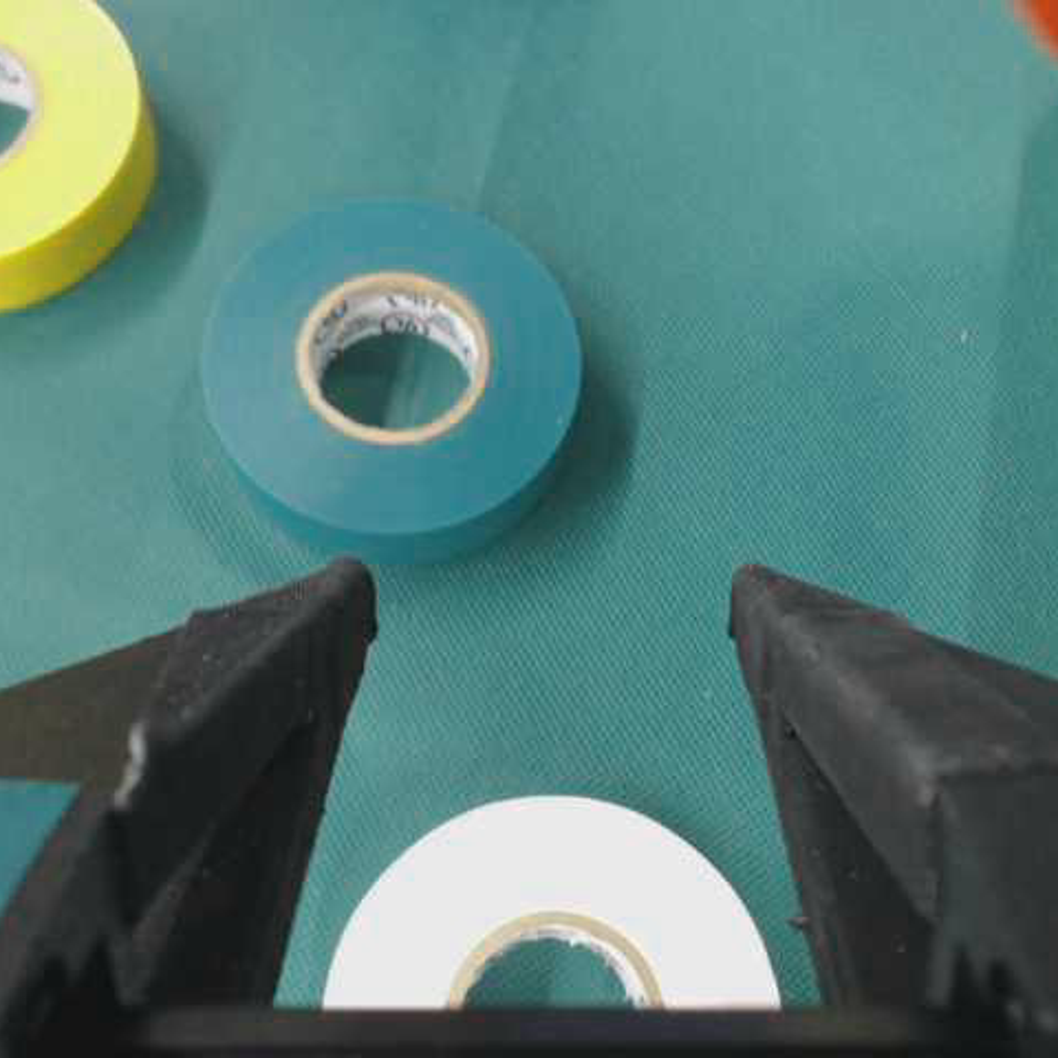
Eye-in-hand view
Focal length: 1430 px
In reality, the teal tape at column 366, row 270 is 71 mm wide.
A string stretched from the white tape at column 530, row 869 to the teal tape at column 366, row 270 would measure 119 mm.
